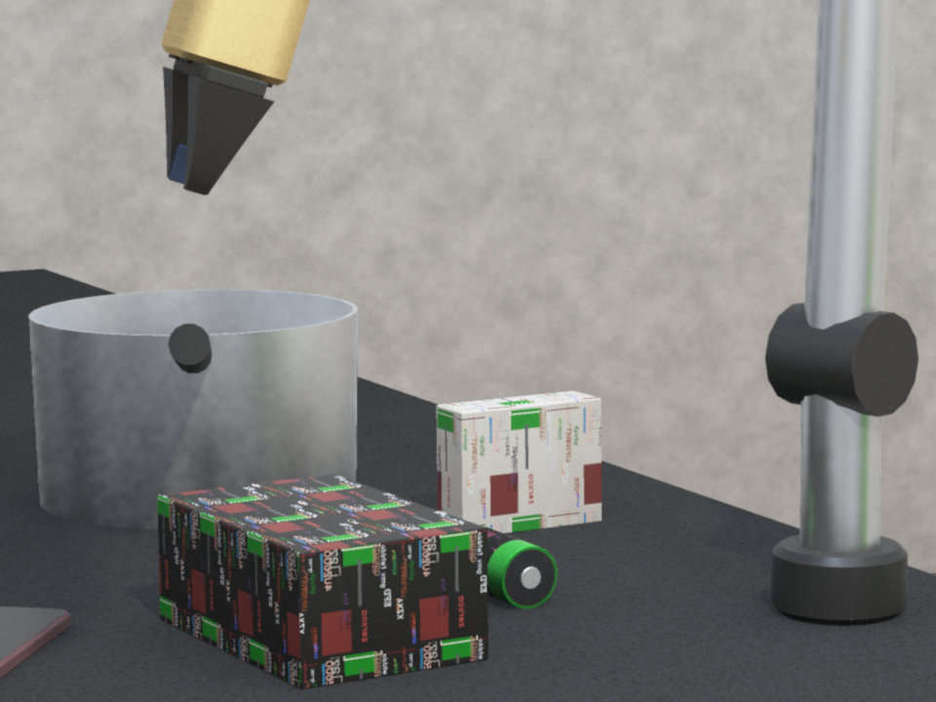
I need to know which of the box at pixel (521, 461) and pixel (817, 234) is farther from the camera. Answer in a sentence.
The box at pixel (521, 461) is further.

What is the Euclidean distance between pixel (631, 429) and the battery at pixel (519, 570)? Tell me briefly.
About 3.60 meters.

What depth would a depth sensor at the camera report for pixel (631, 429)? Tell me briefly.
5.10 meters.

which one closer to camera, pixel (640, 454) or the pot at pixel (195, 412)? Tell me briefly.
The pot at pixel (195, 412), by the look of it.

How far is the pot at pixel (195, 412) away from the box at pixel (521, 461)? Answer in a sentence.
I'd say 0.19 meters.

